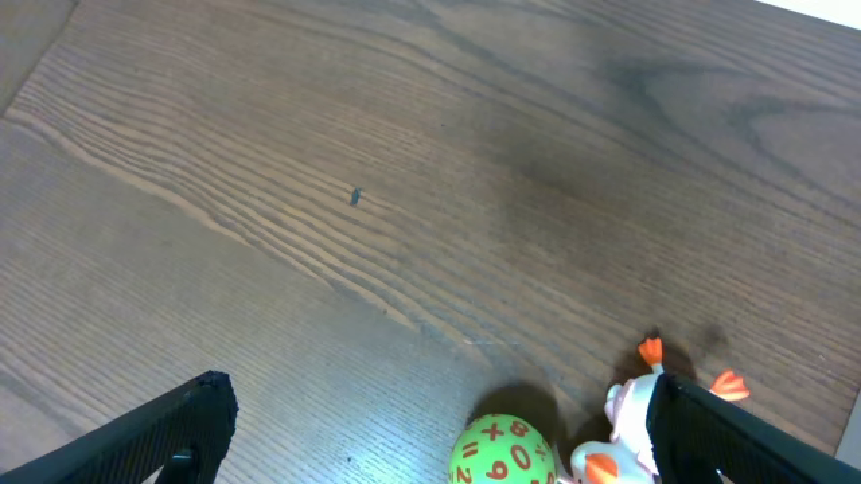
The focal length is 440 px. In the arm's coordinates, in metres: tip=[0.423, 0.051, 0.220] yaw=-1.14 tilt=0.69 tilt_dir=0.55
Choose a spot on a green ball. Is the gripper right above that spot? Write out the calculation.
Green ball: at (501, 452)
Where the gripper would land: (462, 360)
Error right in the image ≈ 0.024 m
Error up in the image ≈ -0.050 m
Image right, in the arm's axes = (cos(yaw), sin(yaw)) = (cos(-1.14), sin(-1.14)) = (0.418, -0.909)
Image up, in the arm's axes = (-sin(yaw), cos(yaw)) = (0.909, 0.418)
Move = error right * image right + error up * image up = 0.024 * (0.418, -0.909) + (-0.050) * (0.909, 0.418) = (-0.035, -0.043) m
New position = tip + move = (0.423, 0.051) + (-0.035, -0.043) = (0.388, 0.008) m
Length of the move = sqrt((-0.035)^2 + (-0.043)^2) = 0.055 m
Lined up (within 0.02 m)? 0.055 >= 0.02, so no
